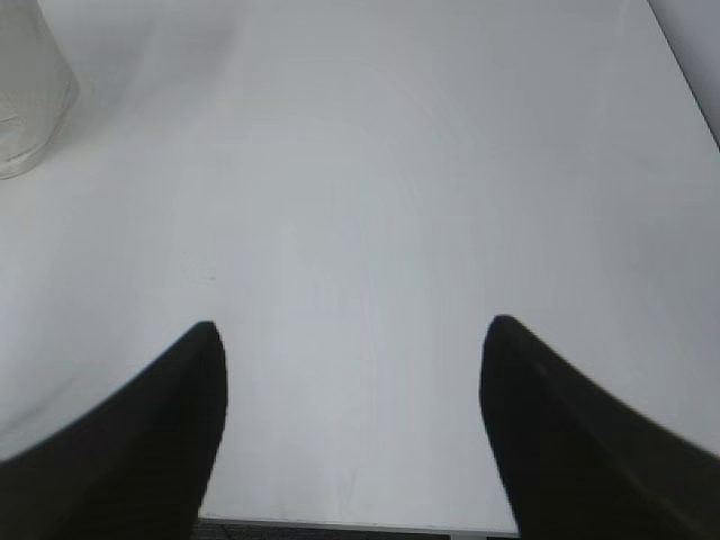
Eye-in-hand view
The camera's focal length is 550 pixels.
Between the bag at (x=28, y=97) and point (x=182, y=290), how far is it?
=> 7.6 inches.
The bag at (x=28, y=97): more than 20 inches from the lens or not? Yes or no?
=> No.
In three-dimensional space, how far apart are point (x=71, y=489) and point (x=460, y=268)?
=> 12.7 inches.
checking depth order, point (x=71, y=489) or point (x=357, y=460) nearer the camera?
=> Point (x=71, y=489).
